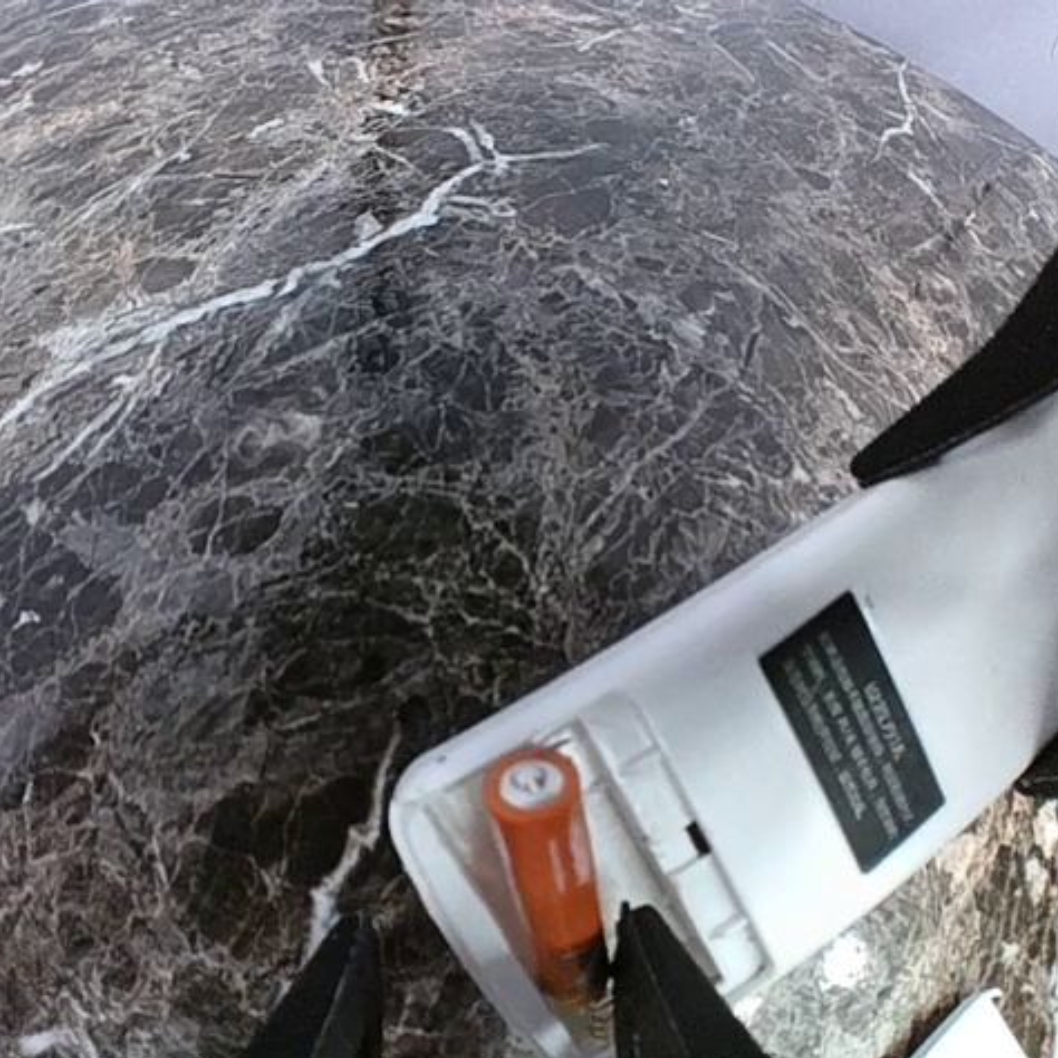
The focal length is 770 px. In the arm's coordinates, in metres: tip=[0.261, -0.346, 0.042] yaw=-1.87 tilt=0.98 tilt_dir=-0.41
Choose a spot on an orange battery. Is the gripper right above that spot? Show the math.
Orange battery: pixel (532, 786)
Going straight down, the gripper lands at: (499, 944)
Error right in the image: about -0.002 m
Error up in the image: about 0.015 m
Image right, in the arm's axes = (cos(yaw), sin(yaw)) = (cos(-1.87), sin(-1.87)) = (-0.295, -0.956)
Image up, in the arm's axes = (-sin(yaw), cos(yaw)) = (0.956, -0.295)
Move = error right * image right + error up * image up = -0.002 * (-0.295, -0.956) + 0.015 * (0.956, -0.295) = (0.015, -0.003) m
Goal = tip + move = (0.261, -0.346) + (0.015, -0.003) = (0.276, -0.349) m
Distance to move = sqrt(0.015^2 + (-0.003)^2) = 0.015 m
Lined up (within 0.02 m)? 0.015 < 0.02, so yes
